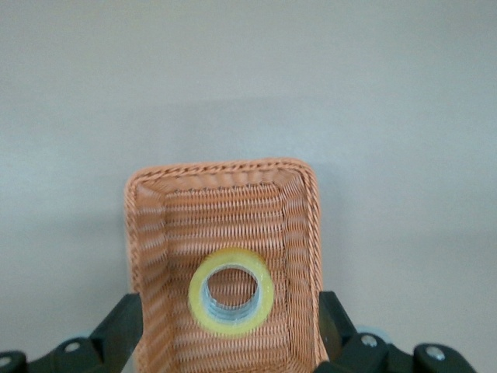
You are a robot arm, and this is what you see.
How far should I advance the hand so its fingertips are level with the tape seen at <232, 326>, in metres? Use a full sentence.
The fingertips would come level with the tape seen at <232, 326> after a forward move of 0.222 metres.
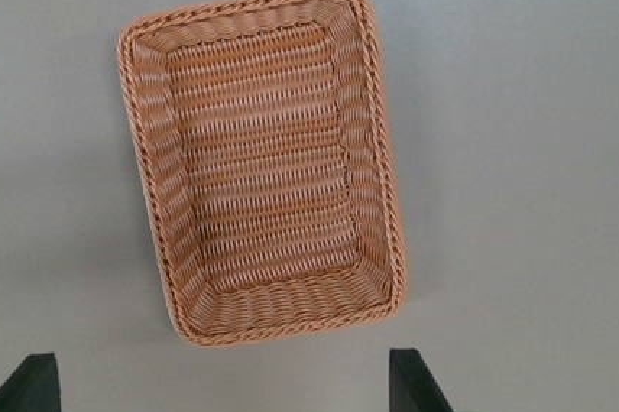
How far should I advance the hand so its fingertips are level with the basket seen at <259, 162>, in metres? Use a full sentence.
The fingertips would come level with the basket seen at <259, 162> after a forward move of 0.444 metres.
